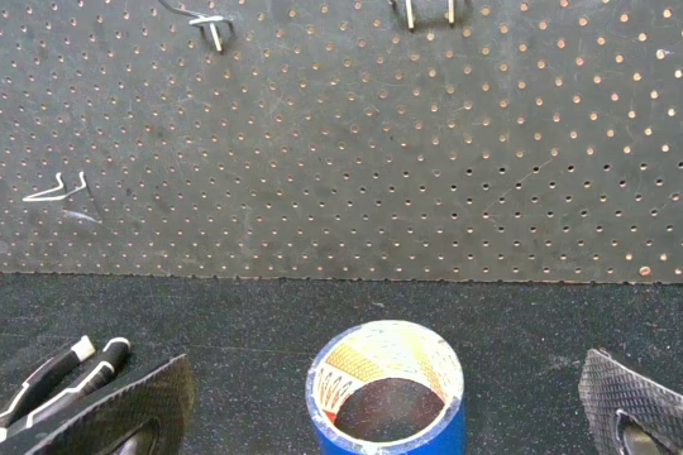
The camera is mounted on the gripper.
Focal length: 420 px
**How far ahead of your fingertips is the tape roll at pixel (385, 387), counting only the way the gripper faces?**
12.6 cm

**Side offset from my fingertips to the tape roll at pixel (385, 387)?**
0.5 cm left

**If I want the jaws centered on the tape roll at pixel (385, 387) vertically in the wrist view, how far up or down do I go?**
15.5 cm down

